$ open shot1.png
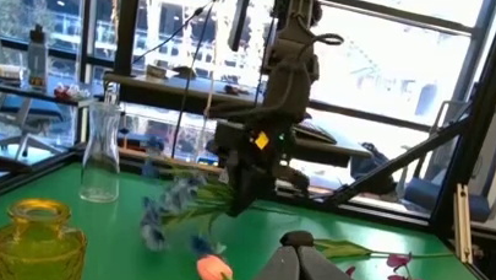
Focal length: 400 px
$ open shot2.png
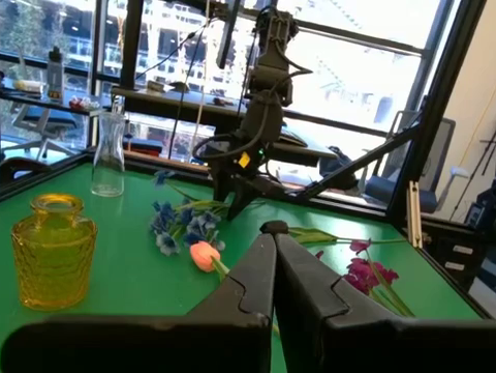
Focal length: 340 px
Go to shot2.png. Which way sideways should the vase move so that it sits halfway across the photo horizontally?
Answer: right
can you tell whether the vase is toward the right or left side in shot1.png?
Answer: left
